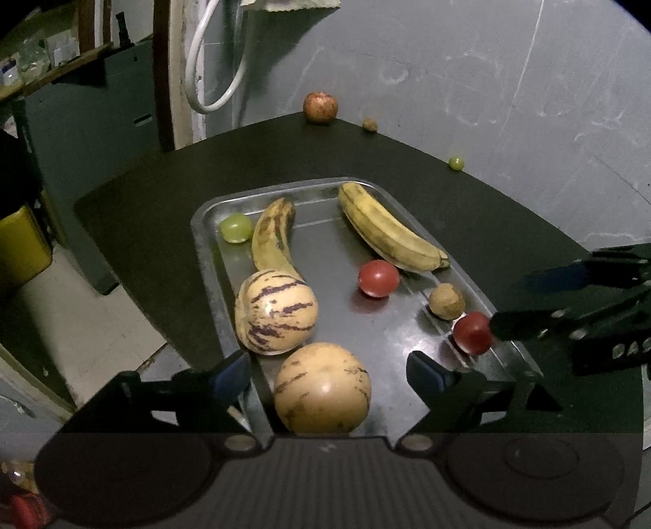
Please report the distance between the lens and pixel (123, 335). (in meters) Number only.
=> 0.920
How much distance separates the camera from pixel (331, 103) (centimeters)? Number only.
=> 45.2
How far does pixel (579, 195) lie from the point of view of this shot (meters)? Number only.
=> 0.339
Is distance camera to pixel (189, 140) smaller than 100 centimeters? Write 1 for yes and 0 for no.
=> 1
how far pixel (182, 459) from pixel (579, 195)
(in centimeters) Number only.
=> 54.7
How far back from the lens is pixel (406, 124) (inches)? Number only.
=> 18.1
